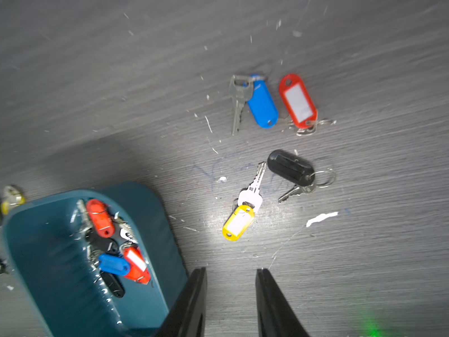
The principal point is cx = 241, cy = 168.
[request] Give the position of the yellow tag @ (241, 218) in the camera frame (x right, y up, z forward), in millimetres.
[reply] [6, -51, 214]
